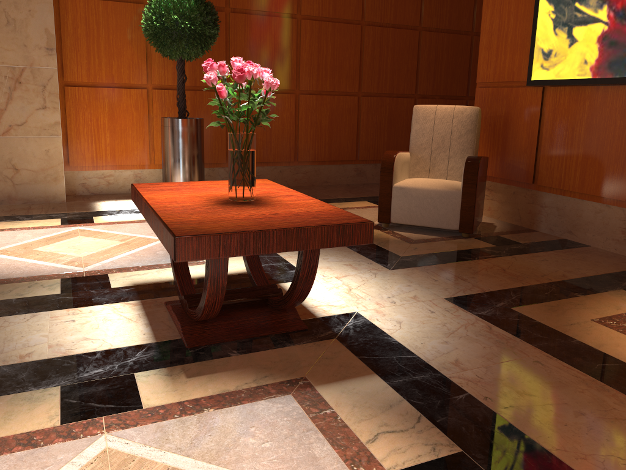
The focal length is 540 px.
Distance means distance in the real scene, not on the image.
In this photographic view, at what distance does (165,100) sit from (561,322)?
4320mm

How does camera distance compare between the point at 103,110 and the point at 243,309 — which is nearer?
the point at 243,309

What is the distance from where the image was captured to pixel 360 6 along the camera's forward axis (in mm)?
6176

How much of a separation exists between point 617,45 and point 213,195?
2836 mm

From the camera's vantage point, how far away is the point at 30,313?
2.43 m

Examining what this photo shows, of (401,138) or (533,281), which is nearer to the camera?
(533,281)

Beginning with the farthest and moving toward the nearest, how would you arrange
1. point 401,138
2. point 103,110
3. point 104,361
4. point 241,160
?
point 401,138 → point 103,110 → point 241,160 → point 104,361

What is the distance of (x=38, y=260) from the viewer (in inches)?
126

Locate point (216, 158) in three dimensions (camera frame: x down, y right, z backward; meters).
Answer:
(-0.59, -1.03, -5.82)

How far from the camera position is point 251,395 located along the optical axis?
70.8 inches

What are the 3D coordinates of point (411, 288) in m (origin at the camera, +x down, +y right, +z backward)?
(0.40, 0.52, -2.89)

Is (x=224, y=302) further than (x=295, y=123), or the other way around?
(x=295, y=123)

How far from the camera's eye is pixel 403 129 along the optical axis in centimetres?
673

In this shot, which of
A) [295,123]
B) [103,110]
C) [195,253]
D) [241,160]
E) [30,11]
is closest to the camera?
[195,253]

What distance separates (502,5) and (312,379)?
3797 mm

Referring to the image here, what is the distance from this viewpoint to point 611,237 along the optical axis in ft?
12.3

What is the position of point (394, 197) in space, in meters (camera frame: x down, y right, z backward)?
(-0.12, 0.63, -4.19)

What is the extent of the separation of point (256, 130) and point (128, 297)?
3568mm

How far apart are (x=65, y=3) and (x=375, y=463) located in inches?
196

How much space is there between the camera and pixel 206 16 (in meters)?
4.73

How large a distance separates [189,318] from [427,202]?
2324 millimetres

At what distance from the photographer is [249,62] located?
7.44ft

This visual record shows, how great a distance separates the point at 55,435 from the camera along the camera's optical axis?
156cm
